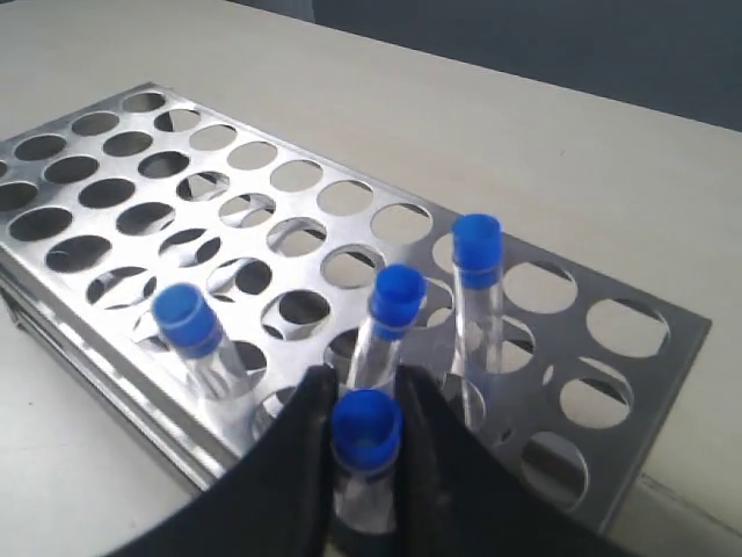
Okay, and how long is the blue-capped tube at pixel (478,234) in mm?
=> ~51mm
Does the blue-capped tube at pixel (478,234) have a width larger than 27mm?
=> no
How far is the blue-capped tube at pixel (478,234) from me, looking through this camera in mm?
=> ~133mm
